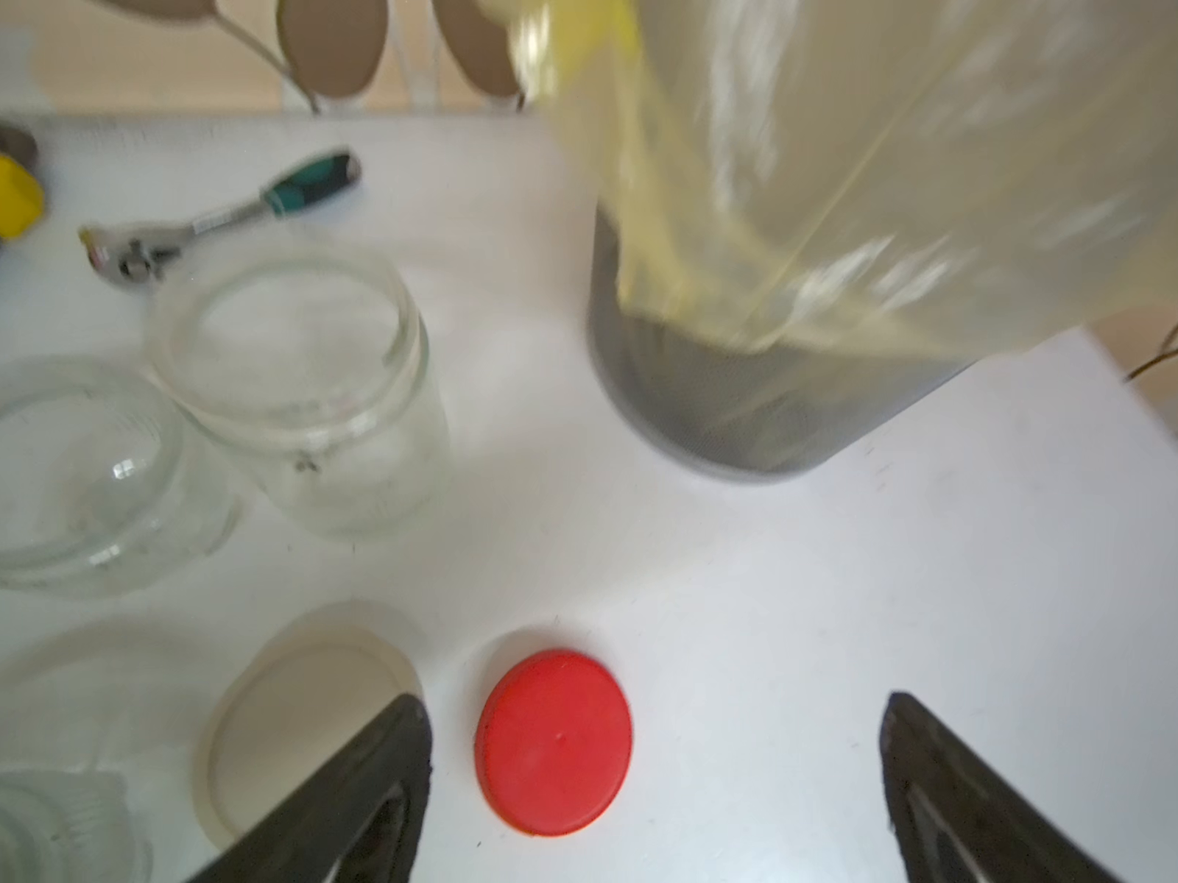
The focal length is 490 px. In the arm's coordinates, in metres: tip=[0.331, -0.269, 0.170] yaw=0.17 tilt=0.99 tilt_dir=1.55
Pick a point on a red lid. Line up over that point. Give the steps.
Red lid: at (552, 740)
Spot straight below the gripper: (567, 723)
Error right in the picture ≈ -0.006 m
Error up in the picture ≈ -0.006 m
Picture right, in the arm's axes = (cos(yaw), sin(yaw)) = (cos(0.17), sin(0.17)) = (0.986, 0.169)
Picture up, in the arm's axes = (-sin(yaw), cos(yaw)) = (-0.169, 0.986)
Move = error right * picture right + error up * picture up = -0.006 * (0.986, 0.169) + (-0.006) * (-0.169, 0.986) = (-0.005, -0.007) m
Target = tip + move = (0.331, -0.269) + (-0.005, -0.007) = (0.326, -0.276) m
Distance to move = sqrt((-0.005)^2 + (-0.007)^2) = 0.009 m
Lined up before the move (within 0.02 m)? 0.009 < 0.02, so yes
